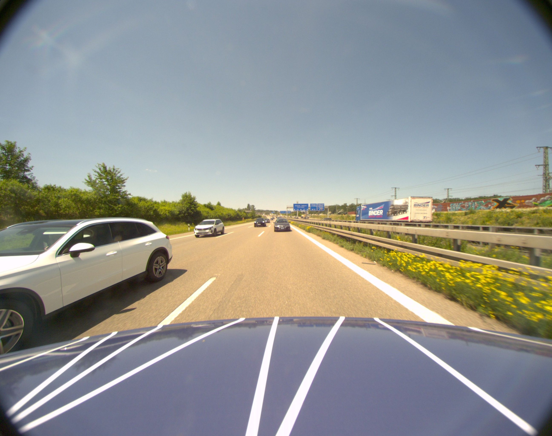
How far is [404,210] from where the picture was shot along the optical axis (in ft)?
78.0

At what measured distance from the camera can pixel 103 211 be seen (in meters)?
23.5

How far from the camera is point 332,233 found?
1275 cm

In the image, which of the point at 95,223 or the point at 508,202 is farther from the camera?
the point at 508,202

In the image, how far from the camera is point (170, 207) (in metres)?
39.1

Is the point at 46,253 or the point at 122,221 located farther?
the point at 122,221

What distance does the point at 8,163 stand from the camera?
58.5 ft

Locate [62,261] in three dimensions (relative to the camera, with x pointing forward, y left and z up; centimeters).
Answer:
(291, 323, -63)

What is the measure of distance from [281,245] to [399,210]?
809 inches

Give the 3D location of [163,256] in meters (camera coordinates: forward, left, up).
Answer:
(5.33, 3.13, -0.98)

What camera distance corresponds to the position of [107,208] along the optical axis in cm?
2388

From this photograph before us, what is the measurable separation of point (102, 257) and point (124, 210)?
27.3 meters

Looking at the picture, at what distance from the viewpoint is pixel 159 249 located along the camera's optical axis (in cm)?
502

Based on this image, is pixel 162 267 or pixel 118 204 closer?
pixel 162 267

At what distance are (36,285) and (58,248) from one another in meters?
2.03

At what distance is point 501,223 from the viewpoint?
28789mm

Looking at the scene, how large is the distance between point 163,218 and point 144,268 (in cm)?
3935

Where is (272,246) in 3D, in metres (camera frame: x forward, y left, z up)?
(11.17, 0.26, -1.51)

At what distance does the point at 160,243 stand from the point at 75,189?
2583 centimetres

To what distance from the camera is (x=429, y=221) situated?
20486mm

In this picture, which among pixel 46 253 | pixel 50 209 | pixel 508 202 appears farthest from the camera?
pixel 508 202

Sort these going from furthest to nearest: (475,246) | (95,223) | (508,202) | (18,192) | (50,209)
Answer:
(508,202), (95,223), (50,209), (18,192), (475,246)

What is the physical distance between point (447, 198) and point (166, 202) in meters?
49.2
